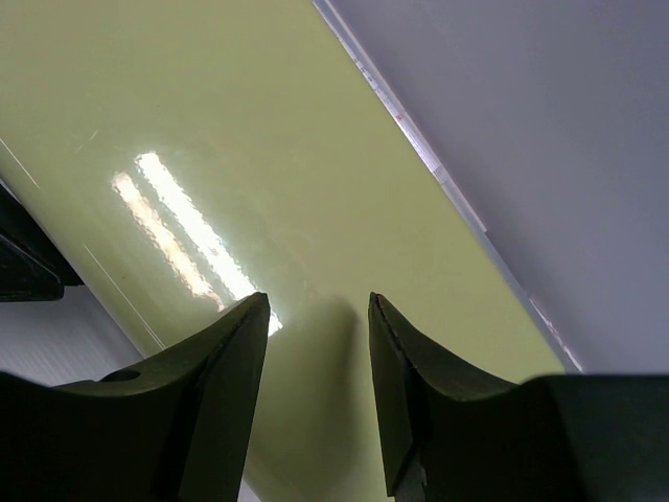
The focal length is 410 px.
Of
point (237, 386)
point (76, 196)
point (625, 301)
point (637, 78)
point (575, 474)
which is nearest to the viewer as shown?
point (575, 474)

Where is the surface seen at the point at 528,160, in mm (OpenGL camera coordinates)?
(183, 91, -385)

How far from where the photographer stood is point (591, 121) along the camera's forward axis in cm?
32.0

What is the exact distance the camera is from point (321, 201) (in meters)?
0.17

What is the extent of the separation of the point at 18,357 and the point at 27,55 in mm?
243

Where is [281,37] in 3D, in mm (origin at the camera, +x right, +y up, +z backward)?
(-23, 94, -174)

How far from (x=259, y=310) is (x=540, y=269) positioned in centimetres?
41.3

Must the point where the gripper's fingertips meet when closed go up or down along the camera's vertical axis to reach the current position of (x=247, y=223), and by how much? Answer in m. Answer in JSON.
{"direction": "up", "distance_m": 0.029}

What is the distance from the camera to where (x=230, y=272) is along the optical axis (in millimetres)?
152

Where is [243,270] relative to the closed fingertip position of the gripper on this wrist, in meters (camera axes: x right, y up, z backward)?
(-0.028, 0.012, -0.004)

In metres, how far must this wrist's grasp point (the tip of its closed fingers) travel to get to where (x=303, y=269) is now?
0.02

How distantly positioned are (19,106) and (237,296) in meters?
0.10

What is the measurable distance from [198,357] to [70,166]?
0.10 meters

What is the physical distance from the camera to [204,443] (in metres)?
0.08

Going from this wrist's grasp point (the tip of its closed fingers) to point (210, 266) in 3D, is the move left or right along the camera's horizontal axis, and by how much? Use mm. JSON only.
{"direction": "left", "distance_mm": 39}

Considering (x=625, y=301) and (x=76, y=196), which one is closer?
(x=76, y=196)

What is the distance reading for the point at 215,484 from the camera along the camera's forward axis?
85 mm

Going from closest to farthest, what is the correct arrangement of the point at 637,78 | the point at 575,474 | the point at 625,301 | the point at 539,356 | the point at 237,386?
the point at 575,474 → the point at 237,386 → the point at 539,356 → the point at 637,78 → the point at 625,301

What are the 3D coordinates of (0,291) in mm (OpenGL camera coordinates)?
(-155, -16, -188)

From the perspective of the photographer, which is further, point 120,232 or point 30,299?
point 30,299

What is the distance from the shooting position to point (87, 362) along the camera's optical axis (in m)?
0.31

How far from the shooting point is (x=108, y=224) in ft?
0.46

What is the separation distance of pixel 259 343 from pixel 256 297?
0.02 meters

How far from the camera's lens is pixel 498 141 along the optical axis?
0.40 meters

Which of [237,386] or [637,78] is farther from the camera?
[637,78]

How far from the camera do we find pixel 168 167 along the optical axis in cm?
14.9
